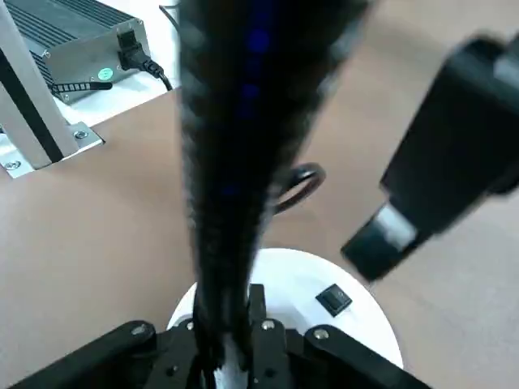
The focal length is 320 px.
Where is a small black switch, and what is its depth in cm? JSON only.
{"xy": [332, 297], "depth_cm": 20.1}
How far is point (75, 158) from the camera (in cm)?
28.2
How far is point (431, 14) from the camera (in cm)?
56.8
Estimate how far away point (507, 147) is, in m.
0.081
